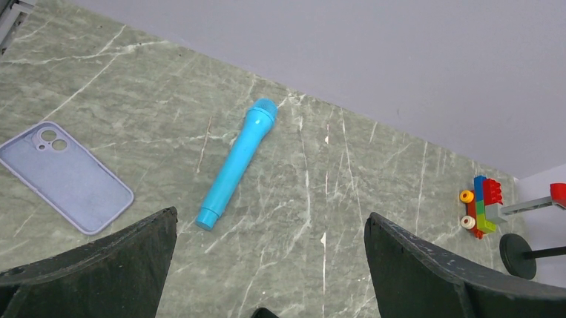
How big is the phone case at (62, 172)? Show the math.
True size ≈ 15.6 cm
Edge pixels: (18, 134), (116, 218)
Size in pixels = √((116 - 18)² + (218 - 134)²) = 129 px
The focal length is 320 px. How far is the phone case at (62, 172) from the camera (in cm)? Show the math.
Depth = focal length · true size / size in pixels = 320 · 15.6 / 129 = 38.7 cm
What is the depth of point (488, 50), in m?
0.519
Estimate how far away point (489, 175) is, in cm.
82.4
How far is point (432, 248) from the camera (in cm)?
10.0
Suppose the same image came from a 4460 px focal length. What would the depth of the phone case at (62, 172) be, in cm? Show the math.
Depth = focal length · true size / size in pixels = 4460 · 15.6 / 129 = 539.3 cm
